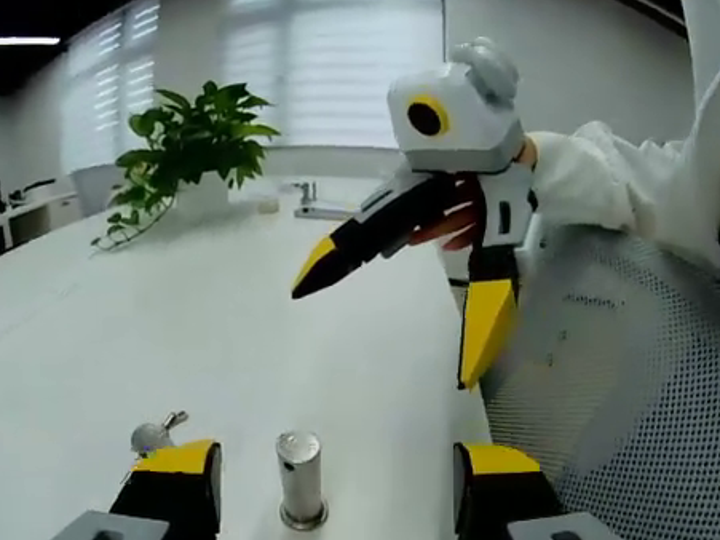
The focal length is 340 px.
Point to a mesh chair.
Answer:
(661, 406)

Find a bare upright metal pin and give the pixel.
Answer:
(302, 478)

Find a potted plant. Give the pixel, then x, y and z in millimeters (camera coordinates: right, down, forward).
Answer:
(184, 149), at (-386, -281, 652)

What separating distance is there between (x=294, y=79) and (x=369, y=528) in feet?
8.21

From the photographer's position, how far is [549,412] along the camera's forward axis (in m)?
0.21

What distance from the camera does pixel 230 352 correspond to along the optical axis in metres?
0.29

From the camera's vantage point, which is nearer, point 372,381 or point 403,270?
point 372,381

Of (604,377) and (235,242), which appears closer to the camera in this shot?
(604,377)

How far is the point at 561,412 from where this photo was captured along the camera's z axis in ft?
0.67

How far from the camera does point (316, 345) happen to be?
31.6 cm

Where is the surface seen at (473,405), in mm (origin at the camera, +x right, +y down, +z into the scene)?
(93, 106, 247)

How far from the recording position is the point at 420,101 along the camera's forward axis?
17.7cm

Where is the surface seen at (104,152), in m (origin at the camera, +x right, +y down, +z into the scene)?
(-2.421, -1.216, 2.441)

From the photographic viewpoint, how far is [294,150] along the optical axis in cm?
225.5

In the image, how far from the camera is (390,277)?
492 mm

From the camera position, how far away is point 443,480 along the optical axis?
0.18 m

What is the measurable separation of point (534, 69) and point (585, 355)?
2.47 meters

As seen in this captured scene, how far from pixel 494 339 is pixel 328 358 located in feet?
0.62

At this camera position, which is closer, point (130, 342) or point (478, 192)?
point (478, 192)

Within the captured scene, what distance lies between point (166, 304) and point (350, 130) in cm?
207.5
